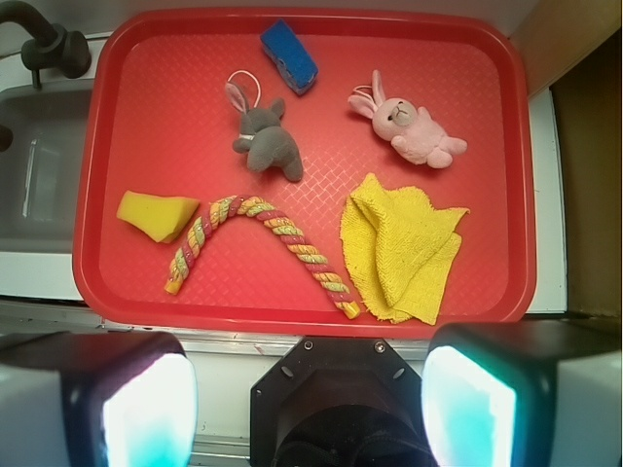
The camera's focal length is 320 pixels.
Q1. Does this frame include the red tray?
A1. Yes

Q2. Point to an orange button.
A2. Not in view

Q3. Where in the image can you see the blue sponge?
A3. [289, 54]

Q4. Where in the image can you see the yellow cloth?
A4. [401, 247]

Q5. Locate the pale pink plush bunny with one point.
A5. [408, 126]

